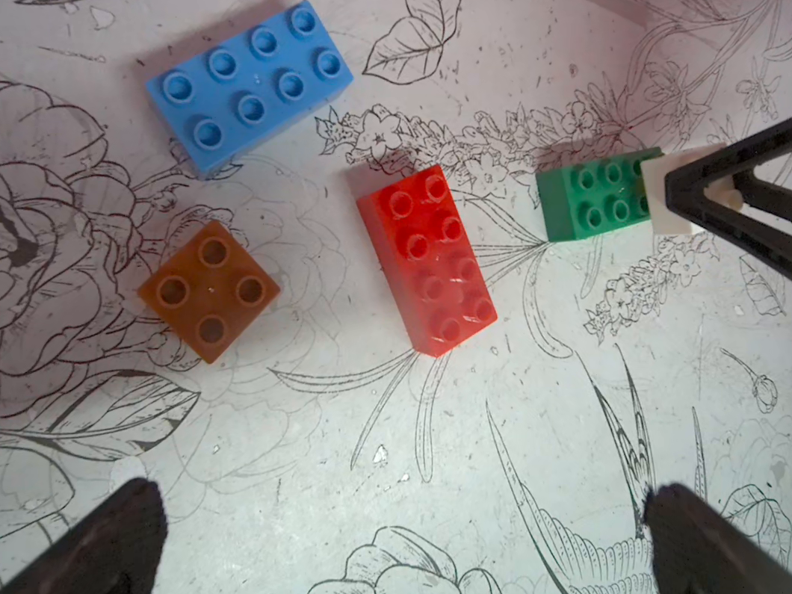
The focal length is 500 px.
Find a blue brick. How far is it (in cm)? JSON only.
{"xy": [255, 83], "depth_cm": 17.3}
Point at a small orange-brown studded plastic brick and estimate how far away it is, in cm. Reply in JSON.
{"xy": [211, 288], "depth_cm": 16.1}
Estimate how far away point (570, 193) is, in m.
0.23
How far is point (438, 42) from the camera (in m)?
0.23
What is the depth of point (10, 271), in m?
0.16
